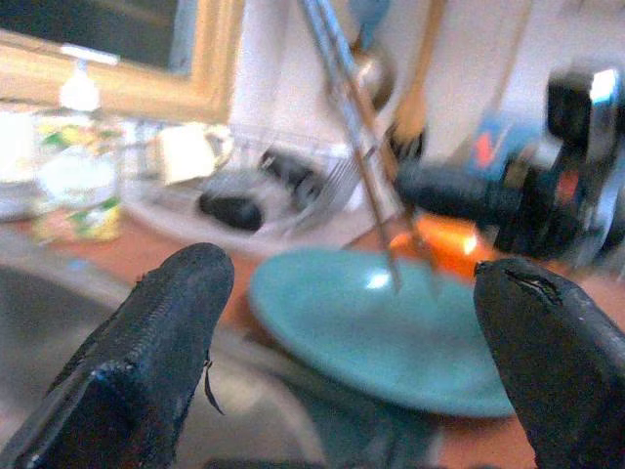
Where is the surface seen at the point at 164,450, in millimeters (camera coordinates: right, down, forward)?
(-25, 36, 65)

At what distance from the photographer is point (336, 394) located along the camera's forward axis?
23.9 centimetres

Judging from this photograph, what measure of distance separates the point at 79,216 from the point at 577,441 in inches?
16.62

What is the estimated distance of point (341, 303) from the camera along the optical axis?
343mm

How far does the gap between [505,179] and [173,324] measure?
0.199 m

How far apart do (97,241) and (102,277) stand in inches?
3.36

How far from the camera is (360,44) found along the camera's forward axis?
770mm

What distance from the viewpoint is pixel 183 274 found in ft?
0.260

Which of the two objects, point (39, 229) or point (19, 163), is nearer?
point (39, 229)

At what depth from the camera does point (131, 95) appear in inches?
21.84

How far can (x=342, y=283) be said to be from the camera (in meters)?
0.379

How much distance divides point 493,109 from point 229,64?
1.599ft

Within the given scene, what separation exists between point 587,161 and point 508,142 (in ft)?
1.659

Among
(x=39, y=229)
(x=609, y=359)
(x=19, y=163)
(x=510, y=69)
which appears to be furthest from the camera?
(x=510, y=69)

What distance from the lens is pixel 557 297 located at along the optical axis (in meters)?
0.073

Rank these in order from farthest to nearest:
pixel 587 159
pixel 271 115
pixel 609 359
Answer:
pixel 271 115 → pixel 587 159 → pixel 609 359

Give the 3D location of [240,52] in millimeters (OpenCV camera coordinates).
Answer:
(-143, -347, 738)

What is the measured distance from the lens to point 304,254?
381mm

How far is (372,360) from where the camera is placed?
26.8 centimetres

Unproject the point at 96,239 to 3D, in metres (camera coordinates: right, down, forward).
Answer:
(-0.223, 0.003, 0.398)

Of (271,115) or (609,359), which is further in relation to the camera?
(271,115)

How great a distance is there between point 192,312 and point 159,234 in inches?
16.09

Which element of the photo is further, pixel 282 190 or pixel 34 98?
pixel 282 190
